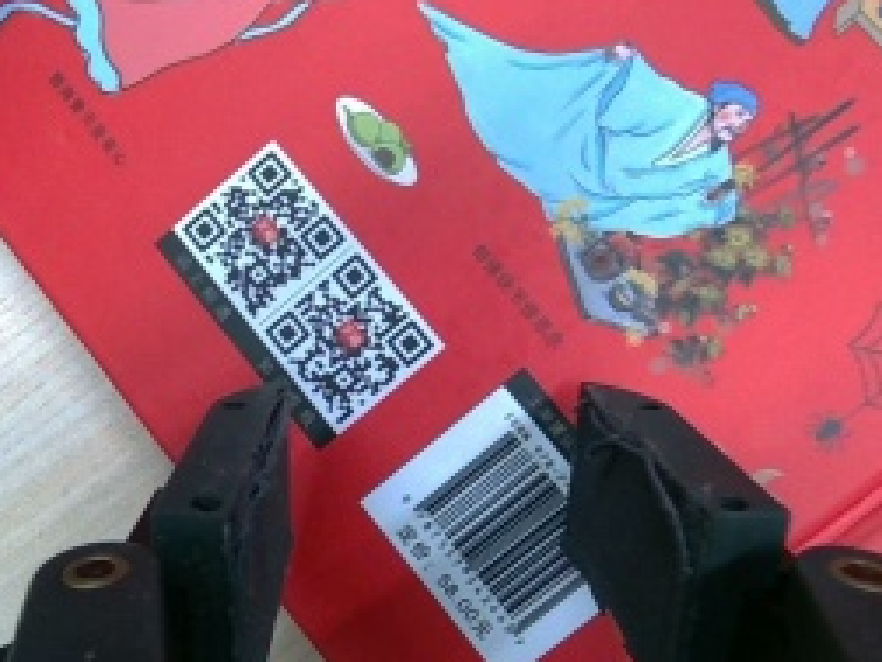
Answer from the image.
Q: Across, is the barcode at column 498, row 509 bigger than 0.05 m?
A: Nope.
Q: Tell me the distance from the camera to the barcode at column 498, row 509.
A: About 0.096 m.
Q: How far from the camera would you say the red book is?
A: About 0.098 m.
